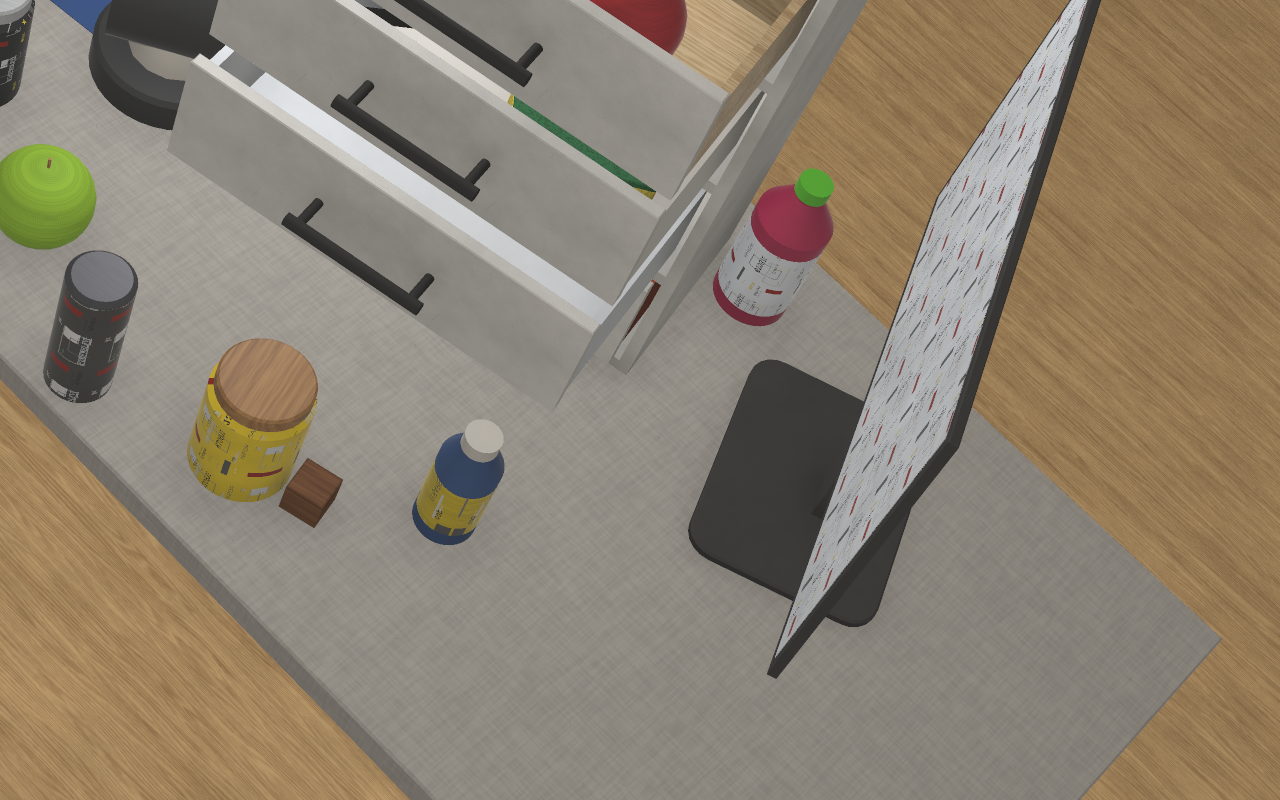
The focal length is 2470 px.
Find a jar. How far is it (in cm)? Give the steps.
Location: (253, 420)
Endpoints: (227, 498), (279, 342)
Size in the image = √((279 - 227)² + (498 - 342)²) = 164 px
True size ≈ 13.0 cm
Distance from the camera = focal length · true size / size in the image = 2470 · 13.0 / 164 = 195.8 cm
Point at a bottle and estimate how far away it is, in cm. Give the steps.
Location: (776, 250)
Endpoints: (745, 224), (812, 266)
Size in the image = √((812 - 745)² + (266 - 224)²) = 79 px
True size ≈ 6.7 cm
Distance from the camera = focal length · true size / size in the image = 2470 · 6.7 / 79 = 209.5 cm
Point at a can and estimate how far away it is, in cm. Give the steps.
Location: (90, 326)
Endpoints: (55, 317), (124, 336)
Size in the image = √((124 - 55)² + (336 - 317)²) = 72 px
True size ≈ 5.2 cm
Distance from the camera = focal length · true size / size in the image = 2470 · 5.2 / 72 = 178.4 cm
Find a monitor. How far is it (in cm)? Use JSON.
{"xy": [908, 390], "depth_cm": 180.0}
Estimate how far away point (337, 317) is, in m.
2.01
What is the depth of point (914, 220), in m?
3.45
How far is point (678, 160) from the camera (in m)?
1.66
